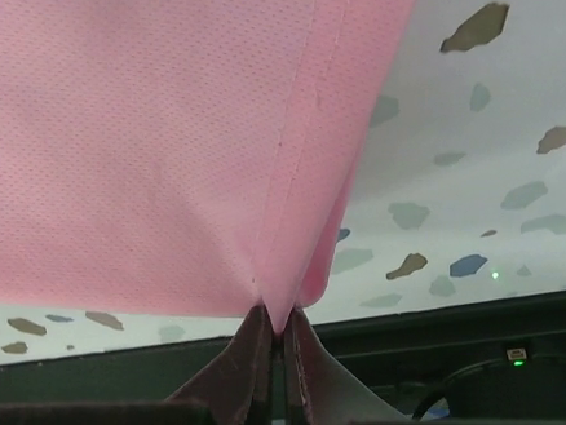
the spot at pixel (557, 187) depth from viewpoint: 6.1 in
distance between the spot at pixel (4, 229) and the spot at pixel (322, 62): 4.2 in
camera depth of the spot at pixel (4, 229): 6.0 in
the spot at pixel (242, 1) depth (from camera): 4.3 in
estimated depth of the spot at pixel (65, 129): 5.1 in
lens-to-spot at pixel (376, 118) distance: 5.3 in
distance camera to the spot at pixel (322, 62): 4.6 in
